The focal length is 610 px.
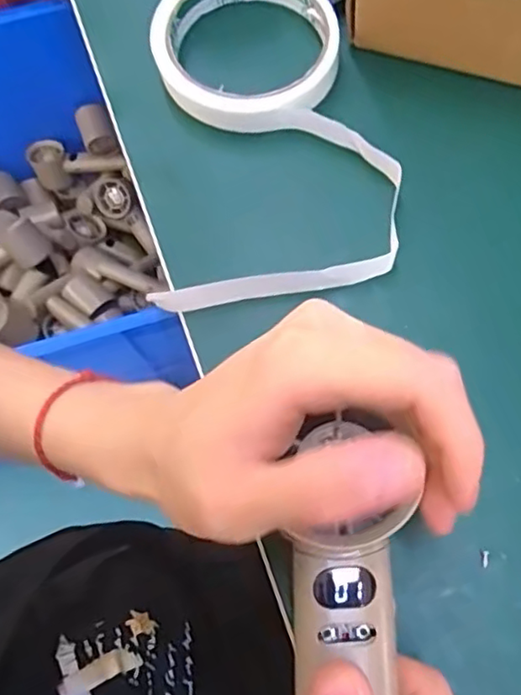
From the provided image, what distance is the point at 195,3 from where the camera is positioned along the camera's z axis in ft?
1.126

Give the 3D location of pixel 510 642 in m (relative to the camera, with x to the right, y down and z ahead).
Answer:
(0.099, 0.117, 0.218)

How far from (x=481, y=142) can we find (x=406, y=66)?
5.8 cm

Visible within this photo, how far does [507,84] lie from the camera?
313mm

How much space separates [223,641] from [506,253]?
260 mm

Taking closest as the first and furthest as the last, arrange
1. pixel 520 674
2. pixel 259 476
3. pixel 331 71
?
1. pixel 259 476
2. pixel 520 674
3. pixel 331 71

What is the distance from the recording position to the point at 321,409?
175 mm

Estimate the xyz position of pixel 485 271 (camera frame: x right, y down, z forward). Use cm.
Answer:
(11.0, -3.6, 28.1)

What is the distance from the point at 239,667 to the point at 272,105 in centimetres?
29.7

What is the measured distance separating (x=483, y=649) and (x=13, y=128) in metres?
0.996

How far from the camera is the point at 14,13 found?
0.857 meters

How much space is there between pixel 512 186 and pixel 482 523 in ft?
0.554

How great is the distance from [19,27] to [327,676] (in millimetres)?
906

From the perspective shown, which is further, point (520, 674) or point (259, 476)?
point (520, 674)

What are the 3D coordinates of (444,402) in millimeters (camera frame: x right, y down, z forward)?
(53, 16, 165)

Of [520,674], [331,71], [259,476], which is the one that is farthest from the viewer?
[331,71]

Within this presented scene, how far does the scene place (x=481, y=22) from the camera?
0.285 m

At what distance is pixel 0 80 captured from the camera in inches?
36.74

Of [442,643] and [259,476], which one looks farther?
[442,643]

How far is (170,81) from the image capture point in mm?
320

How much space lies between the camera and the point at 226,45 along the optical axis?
0.351 metres

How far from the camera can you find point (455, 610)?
0.226 metres
